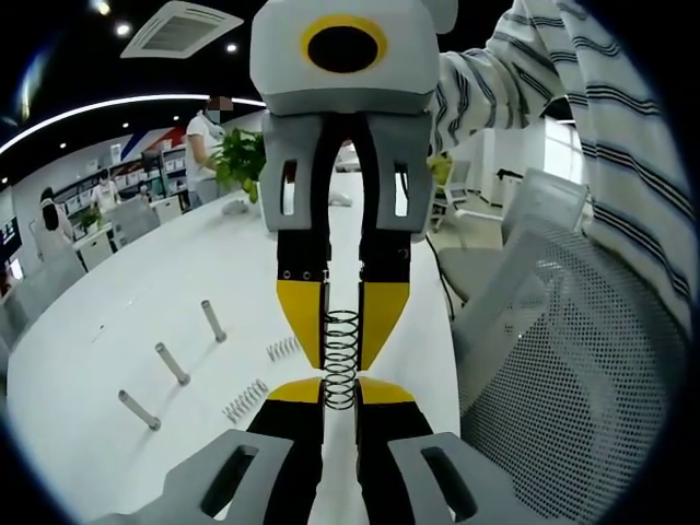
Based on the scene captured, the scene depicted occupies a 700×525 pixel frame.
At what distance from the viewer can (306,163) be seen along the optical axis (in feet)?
0.316

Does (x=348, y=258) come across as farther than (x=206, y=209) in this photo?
No

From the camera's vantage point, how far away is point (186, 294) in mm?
353

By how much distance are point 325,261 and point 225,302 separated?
0.294m

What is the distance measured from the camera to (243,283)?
0.378 meters

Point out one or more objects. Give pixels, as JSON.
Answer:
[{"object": "thin steel coil spring", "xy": [342, 359]}]

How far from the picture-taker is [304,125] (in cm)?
9.2

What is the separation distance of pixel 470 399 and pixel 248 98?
6.240 metres

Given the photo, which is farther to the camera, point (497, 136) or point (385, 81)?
point (497, 136)

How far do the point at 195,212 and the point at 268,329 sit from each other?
108.3 cm

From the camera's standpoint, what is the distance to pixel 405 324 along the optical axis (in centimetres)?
27.6

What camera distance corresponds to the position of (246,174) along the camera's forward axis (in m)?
0.639

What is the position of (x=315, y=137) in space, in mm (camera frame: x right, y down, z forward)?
(-14, -63, 94)

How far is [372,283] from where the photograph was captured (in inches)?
3.91

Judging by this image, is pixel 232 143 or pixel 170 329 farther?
pixel 232 143

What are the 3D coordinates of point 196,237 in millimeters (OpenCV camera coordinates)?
(-482, -114, 637)

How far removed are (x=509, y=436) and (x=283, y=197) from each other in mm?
250

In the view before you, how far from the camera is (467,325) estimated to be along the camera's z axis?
24.8 centimetres
